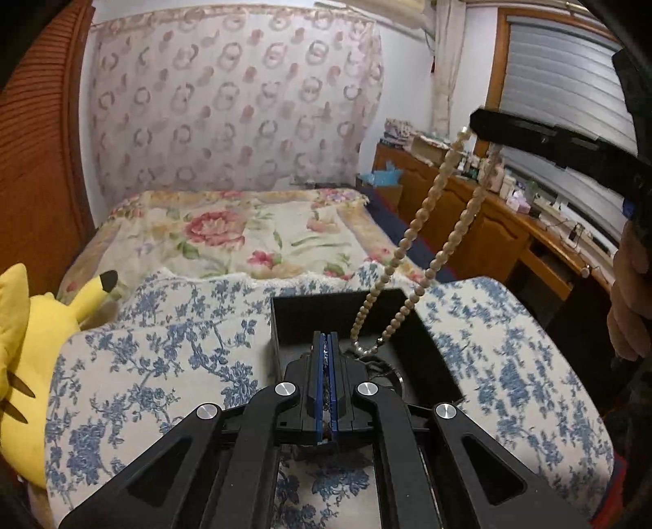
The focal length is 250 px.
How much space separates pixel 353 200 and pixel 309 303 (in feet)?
3.806

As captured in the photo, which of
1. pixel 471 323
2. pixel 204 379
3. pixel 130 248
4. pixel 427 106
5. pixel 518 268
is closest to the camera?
pixel 204 379

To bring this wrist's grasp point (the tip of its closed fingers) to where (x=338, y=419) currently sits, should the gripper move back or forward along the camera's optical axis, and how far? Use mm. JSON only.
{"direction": "back", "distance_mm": 60}

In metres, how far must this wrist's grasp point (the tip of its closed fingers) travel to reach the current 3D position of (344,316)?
0.108

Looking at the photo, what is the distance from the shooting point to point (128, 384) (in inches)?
6.45

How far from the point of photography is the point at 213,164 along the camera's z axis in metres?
1.616

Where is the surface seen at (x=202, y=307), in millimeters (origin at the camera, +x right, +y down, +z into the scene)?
(-285, 71, 527)

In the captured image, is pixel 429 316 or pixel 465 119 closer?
pixel 429 316

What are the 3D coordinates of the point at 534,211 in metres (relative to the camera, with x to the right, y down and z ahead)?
(1.303, -0.407, 1.125)

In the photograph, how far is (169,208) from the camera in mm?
965

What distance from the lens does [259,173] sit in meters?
1.812

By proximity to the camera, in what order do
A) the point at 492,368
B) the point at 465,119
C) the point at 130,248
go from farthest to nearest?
the point at 465,119, the point at 130,248, the point at 492,368

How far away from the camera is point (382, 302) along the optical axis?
24.1 cm

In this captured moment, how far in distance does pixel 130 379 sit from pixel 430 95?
2.554 m

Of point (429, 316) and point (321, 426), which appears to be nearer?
point (321, 426)

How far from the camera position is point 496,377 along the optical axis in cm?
23.0

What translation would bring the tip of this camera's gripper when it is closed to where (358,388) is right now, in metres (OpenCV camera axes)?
(0.011, 0.003, -0.052)

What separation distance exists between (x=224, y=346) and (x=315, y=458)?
0.439ft

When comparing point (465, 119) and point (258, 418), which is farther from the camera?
point (465, 119)

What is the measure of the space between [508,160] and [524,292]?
3.110 feet

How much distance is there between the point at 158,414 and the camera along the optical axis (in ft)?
0.506

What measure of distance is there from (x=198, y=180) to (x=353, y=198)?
3.985 ft

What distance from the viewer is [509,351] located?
0.263m

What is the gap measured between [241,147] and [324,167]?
705 mm

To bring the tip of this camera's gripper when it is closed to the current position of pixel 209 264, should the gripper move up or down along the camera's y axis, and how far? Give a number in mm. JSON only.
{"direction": "up", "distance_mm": 74}

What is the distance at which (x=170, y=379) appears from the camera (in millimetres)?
183

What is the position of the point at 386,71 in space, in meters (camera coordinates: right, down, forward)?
(0.507, -1.727, 1.528)
